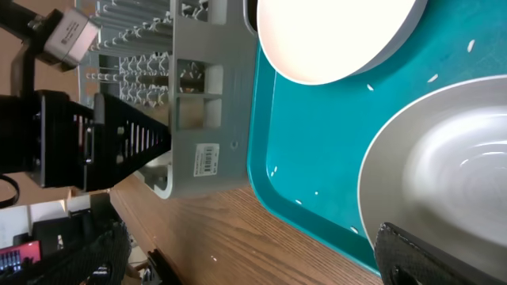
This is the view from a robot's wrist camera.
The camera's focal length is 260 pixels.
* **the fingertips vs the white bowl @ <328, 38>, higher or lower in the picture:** Lower.
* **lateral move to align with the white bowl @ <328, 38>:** 0.061 m to the right.
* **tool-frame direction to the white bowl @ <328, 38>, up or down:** Up.
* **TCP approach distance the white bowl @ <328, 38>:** 0.150 m.
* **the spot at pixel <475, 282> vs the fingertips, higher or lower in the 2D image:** Lower.
